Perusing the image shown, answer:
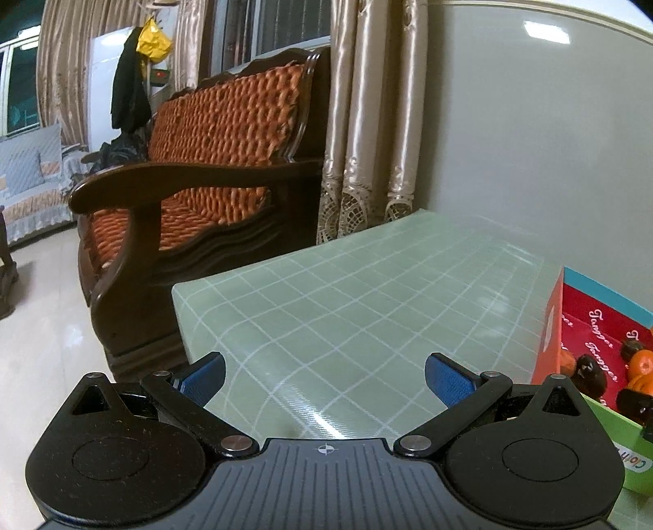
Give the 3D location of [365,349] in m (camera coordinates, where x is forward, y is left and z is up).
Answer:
(0.241, -0.032, -0.055)

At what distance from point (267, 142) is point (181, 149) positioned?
0.710 metres

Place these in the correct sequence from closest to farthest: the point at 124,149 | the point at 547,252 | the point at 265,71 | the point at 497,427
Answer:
the point at 497,427 → the point at 547,252 → the point at 265,71 → the point at 124,149

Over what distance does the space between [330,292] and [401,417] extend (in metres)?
0.159

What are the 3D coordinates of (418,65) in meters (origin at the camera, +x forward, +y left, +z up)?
(0.508, -0.197, 0.457)

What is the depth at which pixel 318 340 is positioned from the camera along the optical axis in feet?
0.809

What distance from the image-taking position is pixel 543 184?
47.3cm

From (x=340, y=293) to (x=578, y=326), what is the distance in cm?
30.2

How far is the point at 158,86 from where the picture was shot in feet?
5.547

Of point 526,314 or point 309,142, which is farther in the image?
point 309,142

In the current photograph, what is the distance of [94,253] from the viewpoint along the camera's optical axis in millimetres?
575

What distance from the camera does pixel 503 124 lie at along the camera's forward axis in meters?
0.493

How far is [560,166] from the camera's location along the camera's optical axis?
432 mm

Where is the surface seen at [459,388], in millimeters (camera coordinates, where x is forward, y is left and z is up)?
(102, -50, -40)

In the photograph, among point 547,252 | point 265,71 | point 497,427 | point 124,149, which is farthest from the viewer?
point 124,149

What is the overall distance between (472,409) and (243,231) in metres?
0.704

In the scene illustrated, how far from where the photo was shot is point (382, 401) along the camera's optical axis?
0.193 meters

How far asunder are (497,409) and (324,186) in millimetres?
636

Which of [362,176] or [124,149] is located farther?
[124,149]

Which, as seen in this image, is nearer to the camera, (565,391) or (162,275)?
(565,391)

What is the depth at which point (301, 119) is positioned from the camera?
27.31 inches

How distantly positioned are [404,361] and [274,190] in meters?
0.621

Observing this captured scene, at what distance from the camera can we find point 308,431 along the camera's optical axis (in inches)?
6.91
